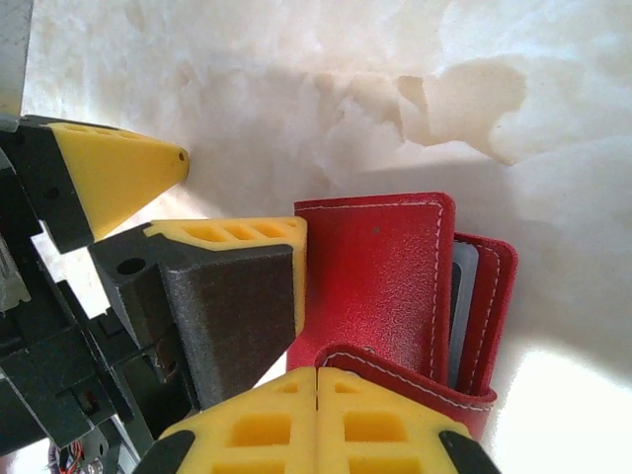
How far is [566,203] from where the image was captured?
102 mm

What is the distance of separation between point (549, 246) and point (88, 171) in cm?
18.5

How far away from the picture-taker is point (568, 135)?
100 millimetres

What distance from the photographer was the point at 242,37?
17.3 cm

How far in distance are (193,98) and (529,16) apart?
0.511ft

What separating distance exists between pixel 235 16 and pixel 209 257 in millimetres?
133

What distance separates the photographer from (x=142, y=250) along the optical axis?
0.09 meters

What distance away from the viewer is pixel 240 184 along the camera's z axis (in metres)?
0.18

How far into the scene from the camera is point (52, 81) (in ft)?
1.04

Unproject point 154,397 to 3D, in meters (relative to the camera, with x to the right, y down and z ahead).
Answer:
(-0.046, 0.044, 0.109)

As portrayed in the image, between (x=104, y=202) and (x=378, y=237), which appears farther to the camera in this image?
(x=104, y=202)

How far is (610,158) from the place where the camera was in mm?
95

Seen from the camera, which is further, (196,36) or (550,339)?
(196,36)

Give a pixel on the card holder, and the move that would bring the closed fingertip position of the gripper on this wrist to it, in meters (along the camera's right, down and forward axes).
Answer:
(379, 285), offset (0.018, -0.023, 0.018)

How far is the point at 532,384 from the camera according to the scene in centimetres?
11.2

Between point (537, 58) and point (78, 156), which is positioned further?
point (78, 156)

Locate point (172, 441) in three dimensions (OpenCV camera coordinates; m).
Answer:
(-0.023, 0.032, 0.061)
